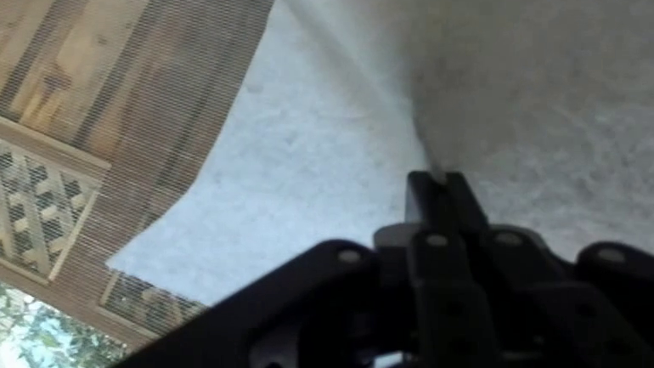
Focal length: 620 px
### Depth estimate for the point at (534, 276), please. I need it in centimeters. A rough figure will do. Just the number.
11

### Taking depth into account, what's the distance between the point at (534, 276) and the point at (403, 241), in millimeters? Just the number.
29

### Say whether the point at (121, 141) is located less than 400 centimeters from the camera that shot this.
Yes.

